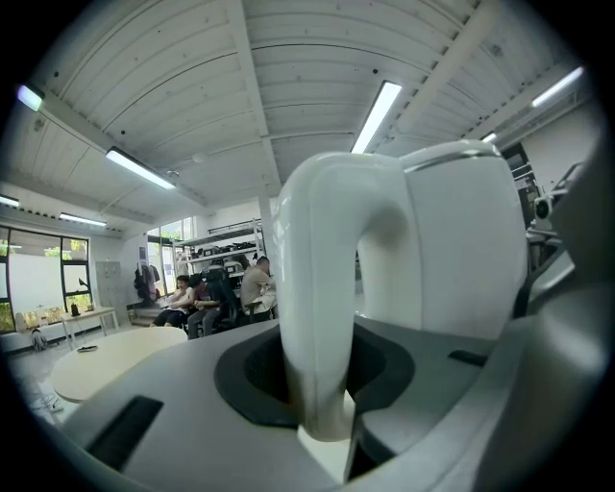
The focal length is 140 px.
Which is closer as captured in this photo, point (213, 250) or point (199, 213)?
point (213, 250)

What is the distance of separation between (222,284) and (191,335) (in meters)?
0.945

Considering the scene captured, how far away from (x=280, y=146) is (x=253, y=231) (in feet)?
5.144

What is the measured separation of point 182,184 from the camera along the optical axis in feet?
6.703

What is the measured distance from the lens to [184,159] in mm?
1552

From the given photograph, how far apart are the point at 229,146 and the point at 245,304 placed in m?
2.197

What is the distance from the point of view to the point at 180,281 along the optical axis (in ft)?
6.521

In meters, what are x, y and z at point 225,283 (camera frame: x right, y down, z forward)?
(-1.120, 0.533, 1.770)

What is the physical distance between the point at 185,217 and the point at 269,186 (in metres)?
2.238

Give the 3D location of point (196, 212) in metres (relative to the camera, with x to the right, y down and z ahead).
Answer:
(-2.740, -0.781, 3.005)

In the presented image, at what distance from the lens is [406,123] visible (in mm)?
1461

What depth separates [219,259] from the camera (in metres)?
2.726

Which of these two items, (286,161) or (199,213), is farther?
(199,213)

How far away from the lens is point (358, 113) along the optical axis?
58.17 inches

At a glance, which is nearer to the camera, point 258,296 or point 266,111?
point 266,111

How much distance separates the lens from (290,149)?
2.048 metres

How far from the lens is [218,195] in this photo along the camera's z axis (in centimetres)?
286.2
